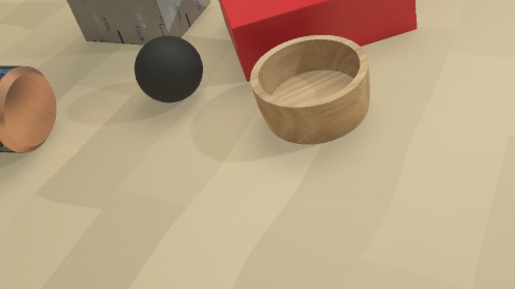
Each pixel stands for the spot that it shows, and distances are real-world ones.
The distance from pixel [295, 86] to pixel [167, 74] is 78 millimeters.
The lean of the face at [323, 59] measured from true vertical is 4°.
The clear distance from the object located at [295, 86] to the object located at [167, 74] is 42 millimeters.
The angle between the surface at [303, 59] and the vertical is 4°.
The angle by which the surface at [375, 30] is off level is 90°.
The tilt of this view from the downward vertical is 49°.
